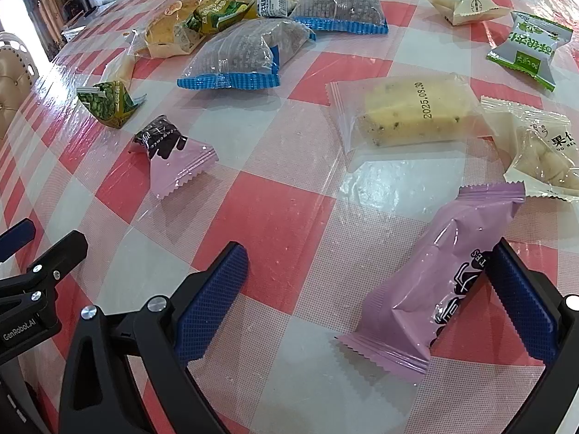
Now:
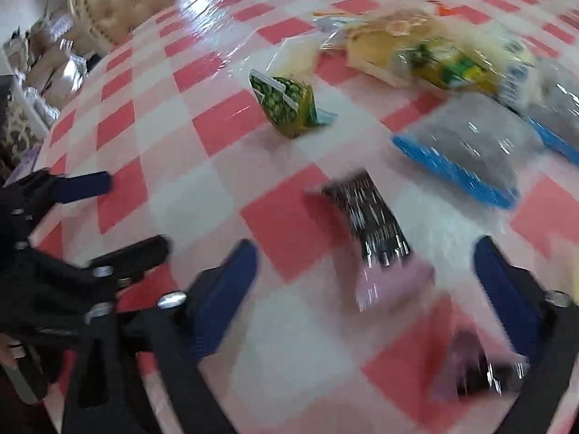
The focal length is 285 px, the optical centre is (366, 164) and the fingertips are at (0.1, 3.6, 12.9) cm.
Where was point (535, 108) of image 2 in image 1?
[297, 7]
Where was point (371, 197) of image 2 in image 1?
[160, 124]
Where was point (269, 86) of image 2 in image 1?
[90, 94]
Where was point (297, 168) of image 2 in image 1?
[125, 143]
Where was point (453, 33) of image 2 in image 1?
out of view
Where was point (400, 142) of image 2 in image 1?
[182, 82]
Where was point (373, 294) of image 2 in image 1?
[164, 185]
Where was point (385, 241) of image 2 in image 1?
[167, 144]
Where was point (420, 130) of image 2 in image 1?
[192, 65]
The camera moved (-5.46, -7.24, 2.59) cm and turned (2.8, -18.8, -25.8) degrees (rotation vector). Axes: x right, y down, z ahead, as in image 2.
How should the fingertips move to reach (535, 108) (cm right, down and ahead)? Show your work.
In image 1: (297, 7)
Lens distortion: too large to triangulate
Estimated depth ≈ 17.3 cm
Right of the camera ≈ 12.0 cm
Down from the camera ≈ -4.0 cm
From the fingertips = (right, down, depth) − fingertips = (12.0, -4.0, 17.3) − (0.1, 3.6, 12.9) = (11.9, -7.6, 4.4) cm
Would closing now pinch that exact spot? no
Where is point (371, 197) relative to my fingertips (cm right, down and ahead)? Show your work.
In image 1: (160, 124)
Lens distortion: too large to triangulate
Estimated depth ≈ 13.8 cm
Right of the camera = (x − centre x) × depth / focal length = (371 − 366) × 13.8 / 285 = 0.2 cm
Down from the camera = (y − centre y) × depth / focal length = (197 − 164) × 13.8 / 285 = 1.6 cm
From the fingertips = (right, down, depth) − fingertips = (0.2, 1.6, 13.8) − (0.1, 3.6, 12.9) = (0.1, -2.0, 0.9) cm
Would closing now pinch that exact spot? maybe
